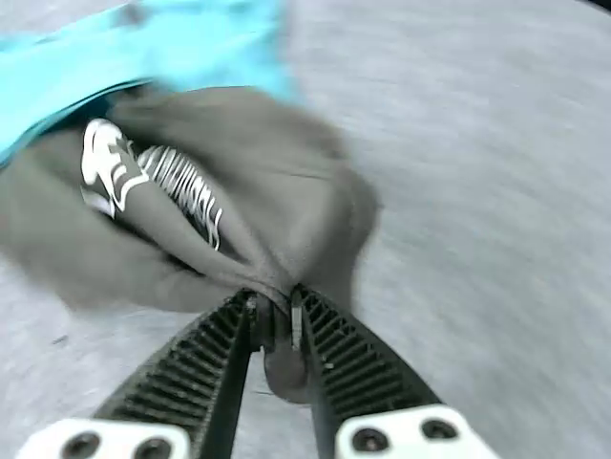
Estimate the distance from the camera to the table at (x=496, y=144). 0.330 m.
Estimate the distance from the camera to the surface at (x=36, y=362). 0.302 m.
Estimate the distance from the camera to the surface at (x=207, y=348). 0.099 m.
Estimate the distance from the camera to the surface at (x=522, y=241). 0.321 m.
